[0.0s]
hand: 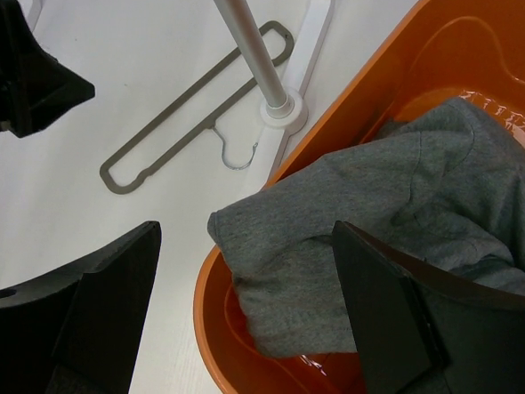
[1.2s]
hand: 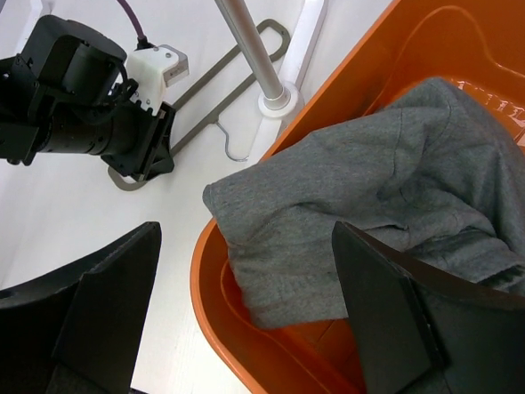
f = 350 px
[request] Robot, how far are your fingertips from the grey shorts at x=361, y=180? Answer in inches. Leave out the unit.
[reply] 5.0
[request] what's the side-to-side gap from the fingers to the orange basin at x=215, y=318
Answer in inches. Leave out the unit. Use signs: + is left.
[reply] +0.9
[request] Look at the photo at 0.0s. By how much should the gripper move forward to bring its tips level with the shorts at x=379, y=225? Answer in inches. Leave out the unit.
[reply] 2.1
